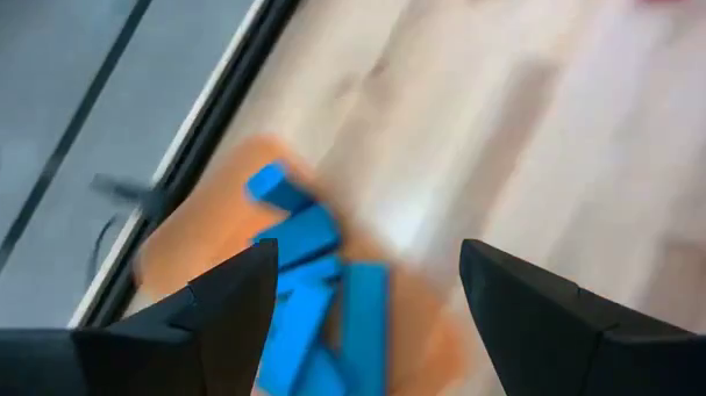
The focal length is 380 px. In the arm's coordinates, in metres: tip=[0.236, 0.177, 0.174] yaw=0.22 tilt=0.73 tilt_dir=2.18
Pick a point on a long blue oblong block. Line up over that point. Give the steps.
Long blue oblong block: at (291, 343)
Going straight down, the gripper lands at: (430, 290)
Gap right in the image ≈ -0.085 m
Gap up in the image ≈ -0.033 m
Image right, in the arm's axes = (cos(yaw), sin(yaw)) = (cos(0.22), sin(0.22)) = (0.976, 0.218)
Image up, in the arm's axes = (-sin(yaw), cos(yaw)) = (-0.218, 0.976)
Move = gap right · image right + gap up · image up = -0.085 · (0.976, 0.218) + (-0.033) · (-0.218, 0.976) = (-0.076, -0.051) m
Goal = tip + move = (0.236, 0.177) + (-0.076, -0.051) = (0.160, 0.126) m
Length of the move = √((-0.076)² + (-0.051)²) = 0.092 m
Lined up to begin with (within 0.02 m)? 0.092 ≥ 0.02, so no
